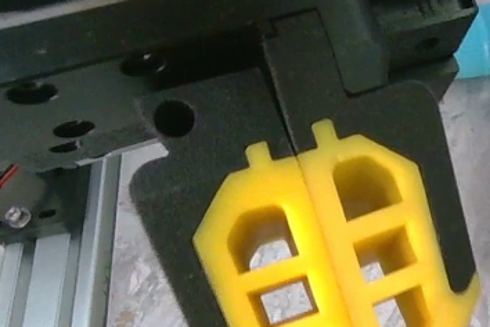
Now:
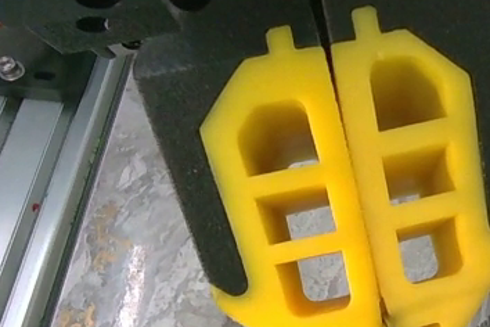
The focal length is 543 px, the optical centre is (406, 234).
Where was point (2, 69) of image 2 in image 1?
[11, 220]
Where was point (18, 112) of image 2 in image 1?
[35, 252]
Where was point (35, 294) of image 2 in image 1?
out of view
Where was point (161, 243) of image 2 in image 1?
out of view
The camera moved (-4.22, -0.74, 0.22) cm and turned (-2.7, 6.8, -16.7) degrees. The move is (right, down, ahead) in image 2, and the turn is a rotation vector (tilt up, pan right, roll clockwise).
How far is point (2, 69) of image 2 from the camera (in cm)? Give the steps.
In image 1: (11, 220)
Lens distortion: too large to triangulate
Depth: about 29.3 cm
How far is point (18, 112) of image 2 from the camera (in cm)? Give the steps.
In image 1: (35, 252)
Lens distortion: too large to triangulate
Depth: about 30.1 cm
